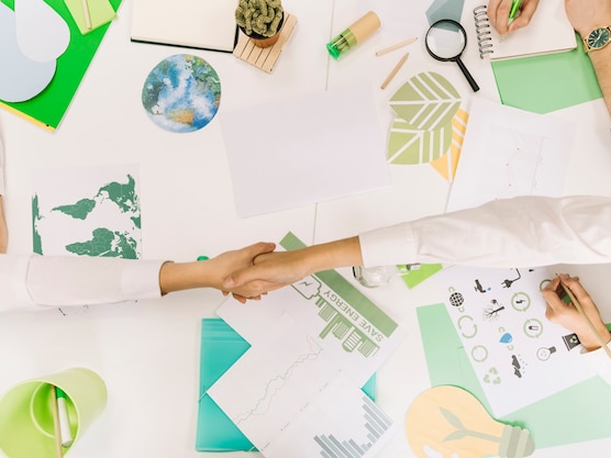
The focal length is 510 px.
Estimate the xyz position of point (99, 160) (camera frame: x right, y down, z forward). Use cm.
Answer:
(-44, -15, 110)

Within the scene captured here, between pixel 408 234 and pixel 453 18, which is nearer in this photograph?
pixel 408 234

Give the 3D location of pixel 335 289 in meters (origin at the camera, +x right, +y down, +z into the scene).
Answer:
(0.06, 0.13, 1.07)

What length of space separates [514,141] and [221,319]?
2.40 feet

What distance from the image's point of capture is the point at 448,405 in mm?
1029

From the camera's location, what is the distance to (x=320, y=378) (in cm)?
103

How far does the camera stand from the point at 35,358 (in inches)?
41.5

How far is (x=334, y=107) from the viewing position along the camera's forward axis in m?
1.11

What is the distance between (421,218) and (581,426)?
54 cm

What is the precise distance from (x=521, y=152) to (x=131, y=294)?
0.86 meters

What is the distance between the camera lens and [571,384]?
1034mm

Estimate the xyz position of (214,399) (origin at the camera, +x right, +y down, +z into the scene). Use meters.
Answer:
(-0.18, 0.34, 1.03)

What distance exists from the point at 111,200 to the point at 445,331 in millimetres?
748

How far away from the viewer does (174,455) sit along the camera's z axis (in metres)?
1.04

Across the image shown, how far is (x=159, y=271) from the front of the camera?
1001 mm

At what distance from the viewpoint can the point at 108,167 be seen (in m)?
1.10

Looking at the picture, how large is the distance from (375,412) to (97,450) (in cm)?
56

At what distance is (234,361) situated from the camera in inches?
41.3

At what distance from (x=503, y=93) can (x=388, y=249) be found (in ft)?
1.51
